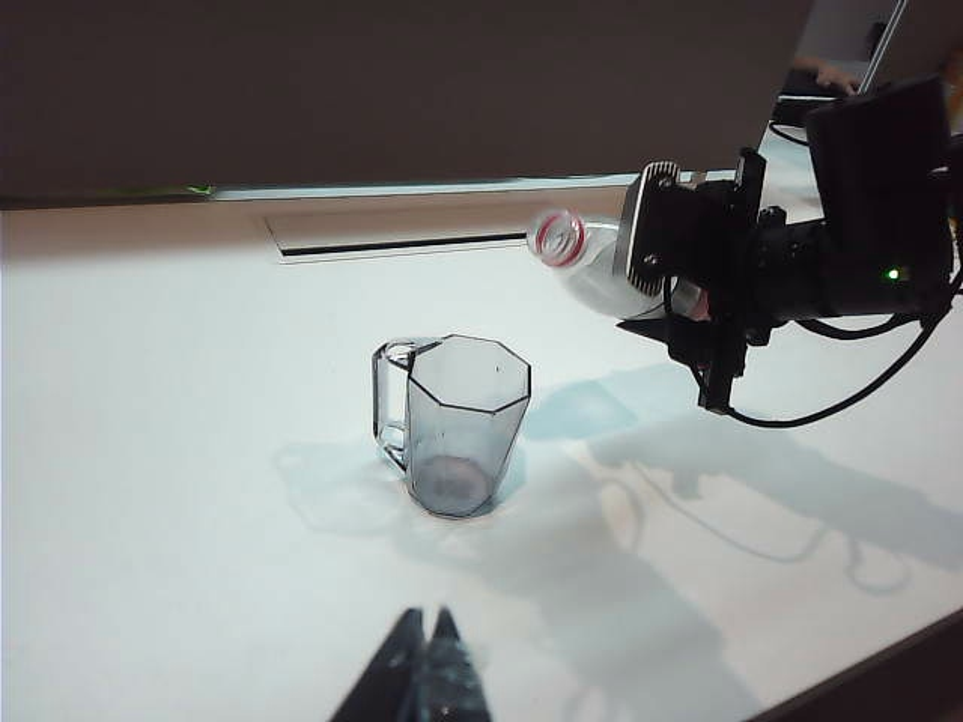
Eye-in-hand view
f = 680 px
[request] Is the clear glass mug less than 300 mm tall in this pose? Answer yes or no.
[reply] Yes
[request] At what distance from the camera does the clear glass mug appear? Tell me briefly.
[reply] Close to 408 mm.
